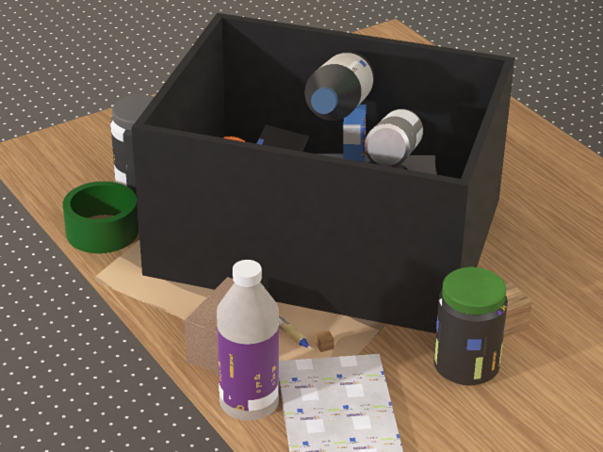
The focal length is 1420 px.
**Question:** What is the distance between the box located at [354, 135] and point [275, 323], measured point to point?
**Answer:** 1.2 ft

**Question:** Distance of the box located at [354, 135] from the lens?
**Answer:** 5.9 ft

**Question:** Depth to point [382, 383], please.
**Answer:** 5.3 ft

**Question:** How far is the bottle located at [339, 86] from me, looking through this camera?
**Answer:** 5.6 ft

